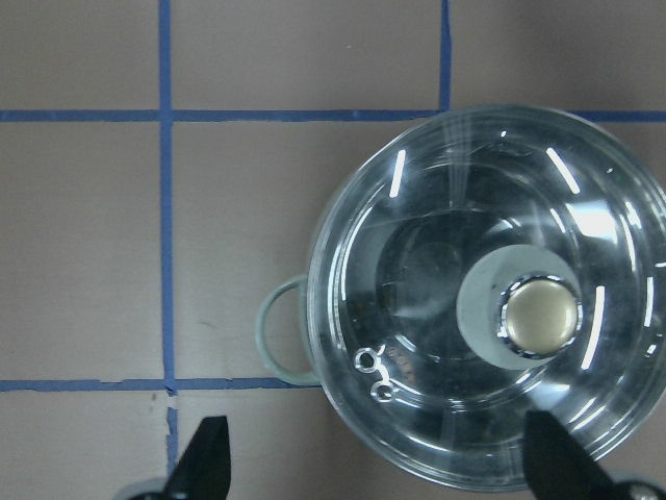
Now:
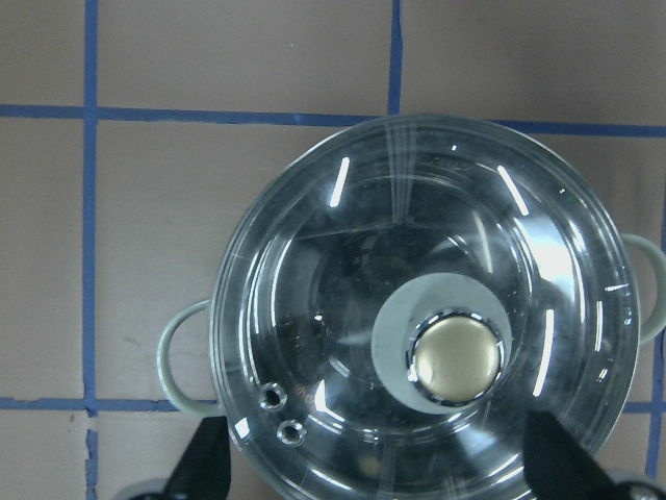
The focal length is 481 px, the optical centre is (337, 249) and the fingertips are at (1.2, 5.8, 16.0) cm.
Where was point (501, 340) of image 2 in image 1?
[577, 298]
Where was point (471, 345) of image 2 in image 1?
[554, 303]
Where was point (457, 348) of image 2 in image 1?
[541, 307]
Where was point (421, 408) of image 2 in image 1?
[505, 365]
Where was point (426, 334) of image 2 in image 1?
[512, 297]
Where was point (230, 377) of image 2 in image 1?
[323, 345]
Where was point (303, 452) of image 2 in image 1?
[388, 414]
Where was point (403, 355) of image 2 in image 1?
[490, 317]
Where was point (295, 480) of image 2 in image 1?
[383, 438]
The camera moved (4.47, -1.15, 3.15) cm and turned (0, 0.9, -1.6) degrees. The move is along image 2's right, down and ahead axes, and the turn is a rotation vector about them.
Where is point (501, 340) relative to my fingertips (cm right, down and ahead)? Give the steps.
Match in image 1: (577, 298)
Lens distortion: small
Corrected for the turn = (577, 298) rotated by (0, -0.9, 1.6) degrees = (566, 304)
Disparity in x = 566 - 501 = 65 px
Pixels from centre = 566 - 337 = 229 px
Depth = (focal length · move right - pixels from centre · move ahead) / disparity = (481 · 4.47 - 229 · 3.15) / 65 = (2150.07 - 721.35) / 65 = 1428.72 / 65 = 22.0 cm
Right of the camera = (x - centre x) · depth / focal length = (501 - 337) · 22.0 / 481 = 7.5 cm
Down from the camera = (y - centre y) · depth / focal length = (340 - 249) · 22.0 / 481 = 4.2 cm
From the fingertips = (right, down, depth) - fingertips = (7.5, 4.2, 22.0) - (1.2, 5.8, 16.0) = (6.3, -1.6, 6.0) cm
Between the fingers? no
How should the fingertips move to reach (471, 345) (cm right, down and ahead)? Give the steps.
Match in image 1: (554, 303)
Lens distortion: small
Corrected for the turn = (554, 303) rotated by (0, -0.9, 1.6) degrees = (543, 309)
Disparity in x = 543 - 471 = 72 px
Pixels from centre = 543 - 337 = 206 px
Depth = (focal length · move right - pixels from centre · move ahead) / disparity = (481 · 4.47 - 206 · 3.15) / 72 = (2150.07 - 648.9) / 72 = 1501.17 / 72 = 20.8 cm
Right of the camera = (x - centre x) · depth / focal length = (471 - 337) · 20.8 / 481 = 5.8 cm
Down from the camera = (y - centre y) · depth / focal length = (345 - 249) · 20.8 / 481 = 4.2 cm
From the fingertips = (right, down, depth) - fingertips = (5.8, 4.2, 20.8) - (1.2, 5.8, 16.0) = (4.6, -1.6, 4.8) cm
Between the fingers? no
